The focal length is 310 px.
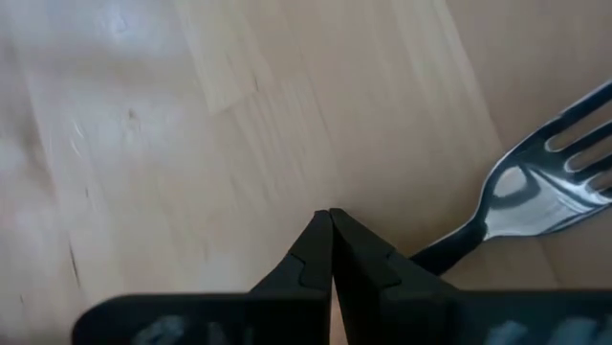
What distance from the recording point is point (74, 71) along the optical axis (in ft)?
0.41

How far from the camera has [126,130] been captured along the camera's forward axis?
0.12m

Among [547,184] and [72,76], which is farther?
[72,76]

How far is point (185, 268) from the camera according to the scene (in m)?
0.12

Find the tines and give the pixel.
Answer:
(595, 139)

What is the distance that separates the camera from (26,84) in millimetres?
138

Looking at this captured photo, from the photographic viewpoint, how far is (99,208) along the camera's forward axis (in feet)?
0.44

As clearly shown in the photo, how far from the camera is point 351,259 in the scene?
2.95 inches

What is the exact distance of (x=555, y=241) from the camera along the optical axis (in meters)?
0.09

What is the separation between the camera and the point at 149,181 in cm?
12.1

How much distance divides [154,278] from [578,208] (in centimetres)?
14.9

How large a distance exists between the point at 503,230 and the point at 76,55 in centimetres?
16.9

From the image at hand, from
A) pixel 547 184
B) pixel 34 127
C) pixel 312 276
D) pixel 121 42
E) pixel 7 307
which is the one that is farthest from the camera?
pixel 7 307

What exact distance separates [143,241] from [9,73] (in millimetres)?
103

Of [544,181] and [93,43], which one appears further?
[93,43]

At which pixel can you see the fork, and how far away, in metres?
(549, 182), 0.087 metres

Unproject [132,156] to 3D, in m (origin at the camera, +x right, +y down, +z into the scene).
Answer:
(-0.070, -0.006, 0.123)

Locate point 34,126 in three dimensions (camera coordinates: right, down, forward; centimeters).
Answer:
(-12.8, -2.1, 14.4)
